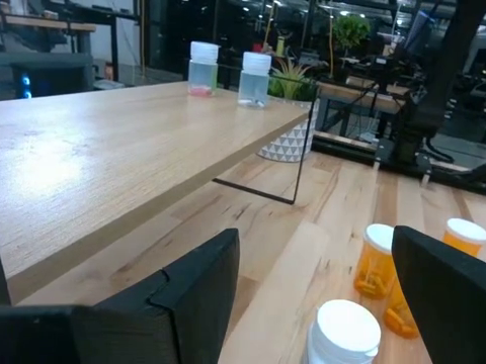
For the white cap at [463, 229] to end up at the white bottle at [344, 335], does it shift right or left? left
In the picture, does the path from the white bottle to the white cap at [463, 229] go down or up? up
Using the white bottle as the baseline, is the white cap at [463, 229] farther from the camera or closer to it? farther
